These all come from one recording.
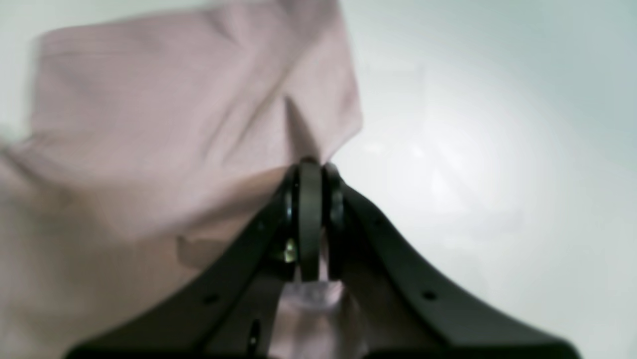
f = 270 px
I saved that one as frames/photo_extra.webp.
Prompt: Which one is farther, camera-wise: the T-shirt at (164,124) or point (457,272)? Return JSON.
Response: {"result": "point (457,272)"}

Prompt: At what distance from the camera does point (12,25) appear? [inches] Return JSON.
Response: {"result_in": 4.8}

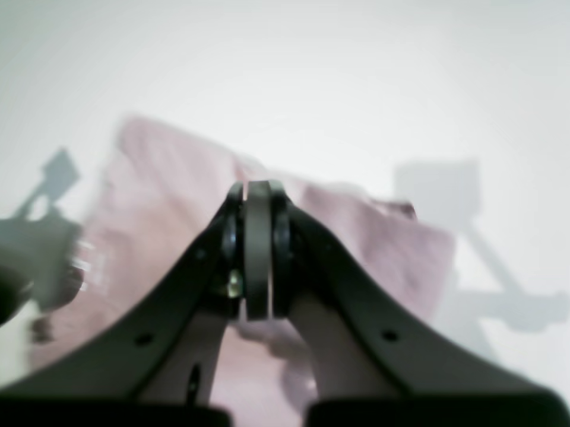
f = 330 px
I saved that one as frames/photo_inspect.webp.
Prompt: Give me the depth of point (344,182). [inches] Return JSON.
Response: {"result_in": 8.0}

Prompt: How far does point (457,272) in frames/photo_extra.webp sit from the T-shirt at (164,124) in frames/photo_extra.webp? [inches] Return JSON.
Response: {"result_in": 6.6}

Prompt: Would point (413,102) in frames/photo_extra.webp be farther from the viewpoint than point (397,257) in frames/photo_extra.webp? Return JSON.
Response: {"result": true}

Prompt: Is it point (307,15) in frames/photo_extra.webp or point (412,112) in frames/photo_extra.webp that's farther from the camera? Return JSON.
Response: {"result": "point (412,112) in frames/photo_extra.webp"}

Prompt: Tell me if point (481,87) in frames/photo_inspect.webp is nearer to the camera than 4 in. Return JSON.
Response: {"result": false}

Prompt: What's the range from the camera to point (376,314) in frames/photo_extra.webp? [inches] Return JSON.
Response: {"result_in": 2.8}

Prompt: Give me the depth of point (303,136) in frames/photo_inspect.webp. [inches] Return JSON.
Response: {"result_in": 8.6}

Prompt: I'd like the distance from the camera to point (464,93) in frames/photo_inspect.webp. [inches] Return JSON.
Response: {"result_in": 7.9}

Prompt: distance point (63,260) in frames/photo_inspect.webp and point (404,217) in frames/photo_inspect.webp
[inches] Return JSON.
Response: {"result_in": 9.6}

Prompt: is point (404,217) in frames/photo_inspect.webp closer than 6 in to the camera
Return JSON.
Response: {"result": false}

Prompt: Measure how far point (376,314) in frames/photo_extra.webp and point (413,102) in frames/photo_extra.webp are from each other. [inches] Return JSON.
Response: {"result_in": 4.6}

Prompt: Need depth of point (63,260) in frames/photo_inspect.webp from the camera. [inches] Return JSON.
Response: {"result_in": 9.4}

